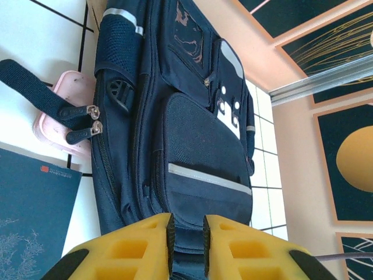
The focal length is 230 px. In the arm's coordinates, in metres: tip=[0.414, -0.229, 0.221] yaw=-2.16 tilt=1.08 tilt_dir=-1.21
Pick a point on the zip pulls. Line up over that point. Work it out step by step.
Zip pulls: at (92, 111)
Where the gripper would land: (40, 223)
Gap right in the picture ≈ 0.011 m
Gap up in the picture ≈ 0.104 m
Picture right, in the arm's axes = (cos(yaw), sin(yaw)) = (cos(-2.16), sin(-2.16)) = (-0.556, -0.831)
Picture up, in the arm's axes = (-sin(yaw), cos(yaw)) = (0.831, -0.556)
Move = gap right · picture right + gap up · picture up = 0.011 · (-0.556, -0.831) + 0.104 · (0.831, -0.556) = (0.080, -0.067) m
New position = tip + move = (0.414, -0.229) + (0.080, -0.067) = (0.494, -0.296) m
Length of the move = √(0.080² + (-0.067)²) = 0.104 m
Lined up to begin with (within 0.02 m)? 0.104 ≥ 0.02, so no
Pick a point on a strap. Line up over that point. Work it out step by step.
Strap: at (29, 81)
Where the gripper would land: (40, 223)
Gap right in the picture ≈ -0.040 m
Gap up in the picture ≈ 0.128 m
Picture right, in the arm's axes = (cos(yaw), sin(yaw)) = (cos(-2.16), sin(-2.16)) = (-0.556, -0.831)
Picture up, in the arm's axes = (-sin(yaw), cos(yaw)) = (0.831, -0.556)
Move = gap right · picture right + gap up · picture up = -0.040 · (-0.556, -0.831) + 0.128 · (0.831, -0.556) = (0.129, -0.038) m
New position = tip + move = (0.414, -0.229) + (0.129, -0.038) = (0.543, -0.267) m
Length of the move = √(0.129² + (-0.038)²) = 0.134 m
Lined up to begin with (within 0.02 m)? 0.134 ≥ 0.02, so no
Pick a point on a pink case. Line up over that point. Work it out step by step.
Pink case: at (51, 121)
Where the gripper would land: (40, 223)
Gap right in the picture ≈ -0.011 m (measured in the arm's xy plane; from this camera angle, the point appears right of the landing spot)
Gap up in the picture ≈ 0.098 m
Picture right, in the arm's axes = (cos(yaw), sin(yaw)) = (cos(-2.16), sin(-2.16)) = (-0.556, -0.831)
Picture up, in the arm's axes = (-sin(yaw), cos(yaw)) = (0.831, -0.556)
Move = gap right · picture right + gap up · picture up = -0.011 · (-0.556, -0.831) + 0.098 · (0.831, -0.556) = (0.088, -0.045) m
New position = tip + move = (0.414, -0.229) + (0.088, -0.045) = (0.502, -0.274) m
Length of the move = √(0.088² + (-0.045)²) = 0.099 m
Lined up to begin with (within 0.02 m)? 0.099 ≥ 0.02, so no
